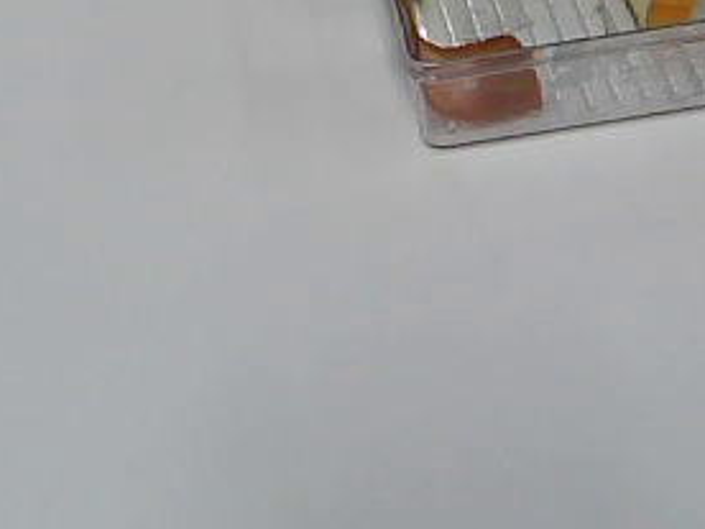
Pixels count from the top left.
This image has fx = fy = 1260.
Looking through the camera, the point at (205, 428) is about 0.41 m away.
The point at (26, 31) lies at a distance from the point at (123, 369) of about 0.18 m.
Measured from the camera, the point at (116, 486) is 0.40 m away.
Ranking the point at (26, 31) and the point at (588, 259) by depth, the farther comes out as the point at (26, 31).
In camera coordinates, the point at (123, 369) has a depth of 0.42 m.
